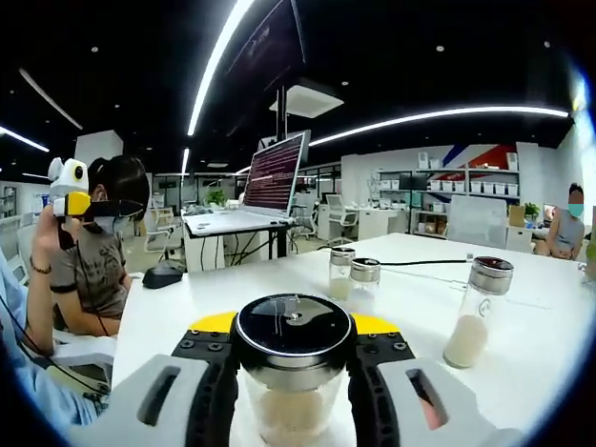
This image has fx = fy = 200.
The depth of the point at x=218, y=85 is two hundred thirty-five centimetres.
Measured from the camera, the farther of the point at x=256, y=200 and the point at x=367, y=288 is the point at x=256, y=200.
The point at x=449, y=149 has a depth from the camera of three hundred eighty-five centimetres.
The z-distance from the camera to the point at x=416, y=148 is four hundred forty-nine centimetres.
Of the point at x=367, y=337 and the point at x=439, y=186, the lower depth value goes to the point at x=367, y=337.
